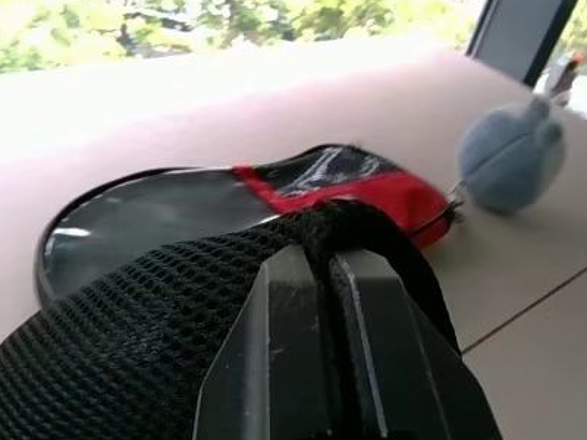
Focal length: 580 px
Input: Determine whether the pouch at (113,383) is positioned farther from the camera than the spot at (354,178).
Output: No.
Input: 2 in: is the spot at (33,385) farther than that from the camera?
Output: Yes.
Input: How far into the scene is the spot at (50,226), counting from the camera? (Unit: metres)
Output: The distance between the lens and the spot at (50,226) is 0.299 m.
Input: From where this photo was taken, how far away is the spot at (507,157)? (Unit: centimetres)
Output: The depth of the spot at (507,157) is 40.4 cm.
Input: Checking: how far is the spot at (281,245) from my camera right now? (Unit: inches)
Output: The distance from the camera to the spot at (281,245) is 4.1 in.
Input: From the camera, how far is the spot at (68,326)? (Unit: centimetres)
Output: Seen from the camera, the spot at (68,326) lies at a depth of 11.3 cm.
